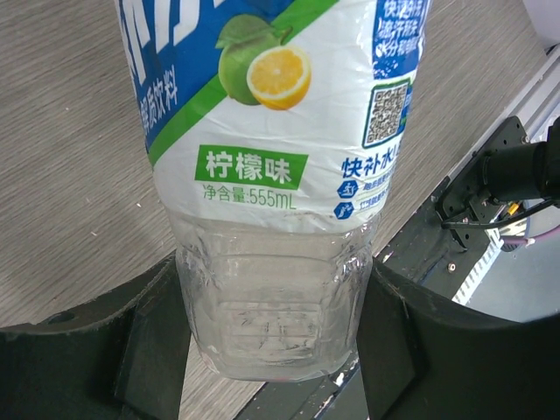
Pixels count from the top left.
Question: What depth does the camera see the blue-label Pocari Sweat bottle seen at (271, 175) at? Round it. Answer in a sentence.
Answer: The blue-label Pocari Sweat bottle seen at (271, 175) is at a depth of 9 centimeters.

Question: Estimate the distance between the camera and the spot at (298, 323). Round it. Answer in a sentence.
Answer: The camera's distance to the spot at (298, 323) comes out to 11 centimeters.

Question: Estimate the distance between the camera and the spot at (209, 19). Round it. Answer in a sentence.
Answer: Measured from the camera, the spot at (209, 19) is 7 centimeters away.

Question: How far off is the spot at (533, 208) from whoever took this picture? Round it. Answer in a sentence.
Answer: Measured from the camera, the spot at (533, 208) is 38 centimeters away.

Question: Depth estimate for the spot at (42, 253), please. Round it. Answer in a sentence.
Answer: From where the picture was taken, the spot at (42, 253) is about 22 centimeters away.

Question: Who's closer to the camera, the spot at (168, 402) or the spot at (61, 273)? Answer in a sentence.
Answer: When the spot at (168, 402) and the spot at (61, 273) are compared by distance to the camera, the closer is the spot at (168, 402).

